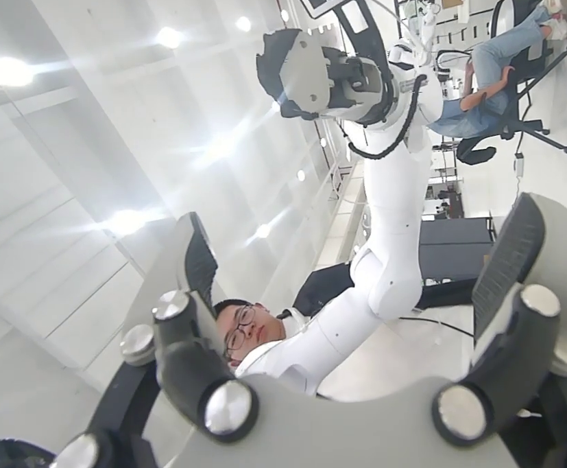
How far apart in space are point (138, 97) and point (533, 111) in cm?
441.6

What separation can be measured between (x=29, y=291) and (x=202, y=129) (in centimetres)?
257.7

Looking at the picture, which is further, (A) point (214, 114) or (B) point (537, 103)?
(A) point (214, 114)

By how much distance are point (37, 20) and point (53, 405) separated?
3971 millimetres

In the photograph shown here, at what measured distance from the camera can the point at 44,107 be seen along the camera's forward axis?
3593mm

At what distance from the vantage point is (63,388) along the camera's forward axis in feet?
13.15

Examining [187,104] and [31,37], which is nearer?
[31,37]

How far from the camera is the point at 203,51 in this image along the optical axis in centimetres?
448.7

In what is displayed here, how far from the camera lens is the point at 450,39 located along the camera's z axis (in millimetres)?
2387

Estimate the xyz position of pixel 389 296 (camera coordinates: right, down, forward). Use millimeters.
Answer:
(178, 101, 495)

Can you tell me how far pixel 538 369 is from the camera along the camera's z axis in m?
0.06

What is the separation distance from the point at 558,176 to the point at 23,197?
4.79m

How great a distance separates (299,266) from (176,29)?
4.24 metres

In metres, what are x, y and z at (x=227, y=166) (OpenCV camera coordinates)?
(-0.812, -1.074, 4.883)

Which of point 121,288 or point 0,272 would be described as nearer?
point 0,272

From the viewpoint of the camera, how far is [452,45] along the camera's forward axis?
7.720 feet

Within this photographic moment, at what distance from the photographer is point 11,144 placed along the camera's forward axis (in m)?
3.44

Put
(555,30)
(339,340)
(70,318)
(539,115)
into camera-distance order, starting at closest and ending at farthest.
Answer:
(339,340) < (555,30) < (539,115) < (70,318)

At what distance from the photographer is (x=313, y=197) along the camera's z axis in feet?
20.31

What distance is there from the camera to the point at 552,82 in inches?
67.82

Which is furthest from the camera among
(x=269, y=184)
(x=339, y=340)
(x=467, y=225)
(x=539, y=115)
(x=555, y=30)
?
(x=269, y=184)

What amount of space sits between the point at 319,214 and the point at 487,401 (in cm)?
634.0

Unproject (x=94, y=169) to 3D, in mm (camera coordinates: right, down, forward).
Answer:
(-2082, -780, 3948)
